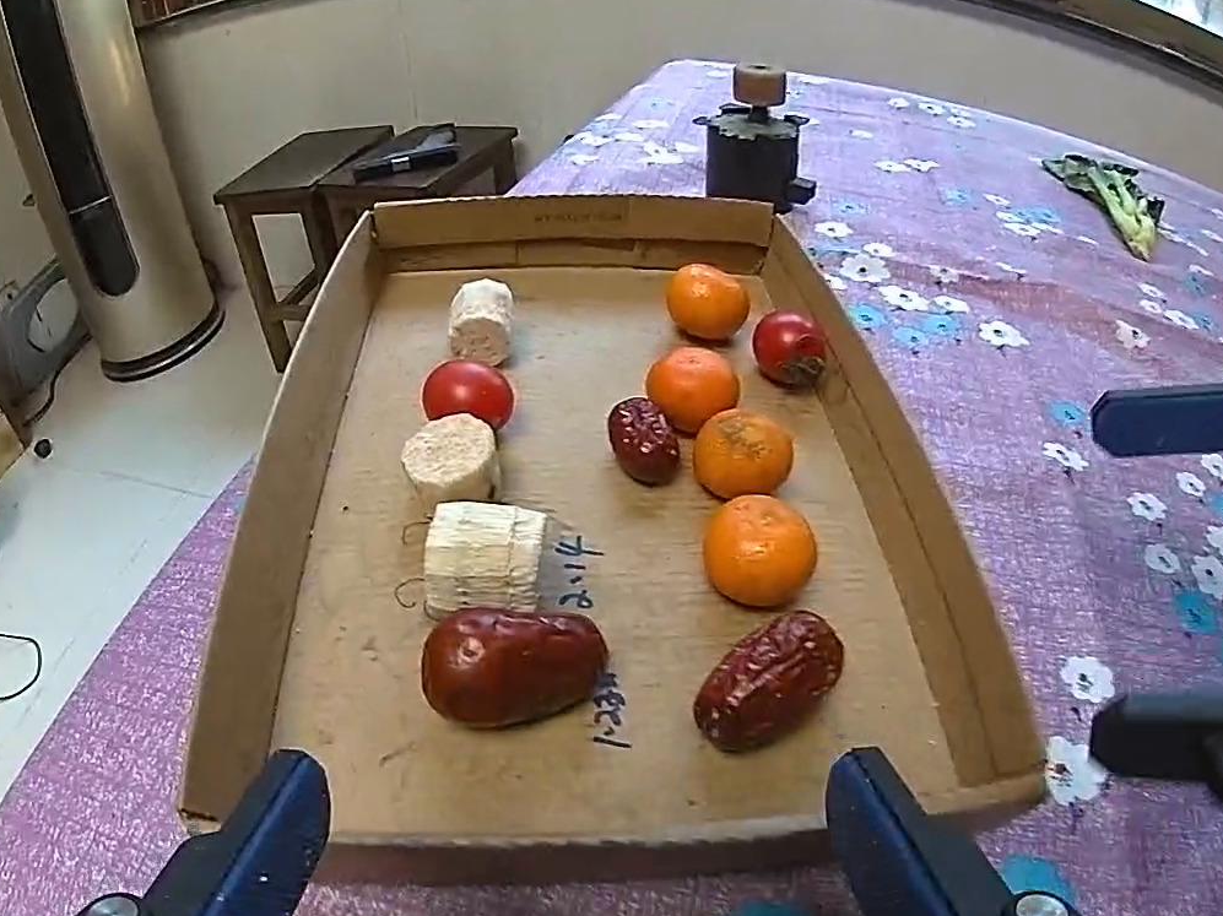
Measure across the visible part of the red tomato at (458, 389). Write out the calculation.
Actual size ≈ 3.2 cm
Endpoints: (425, 383), (515, 401)
Size in pixels = √((515 - 425)² + (401 - 383)²) = 92 px
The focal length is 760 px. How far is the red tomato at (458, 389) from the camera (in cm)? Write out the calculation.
Distance = focal length × actual size / size in pixels = 760 × 3.2 / 92 = 26.4 cm
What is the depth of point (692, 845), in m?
0.146
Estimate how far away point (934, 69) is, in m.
1.053
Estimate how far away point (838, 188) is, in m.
0.453
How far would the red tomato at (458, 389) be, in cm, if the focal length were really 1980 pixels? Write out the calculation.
Distance = focal length × actual size / size in pixels = 1980 × 3.2 / 92 = 68.9 cm
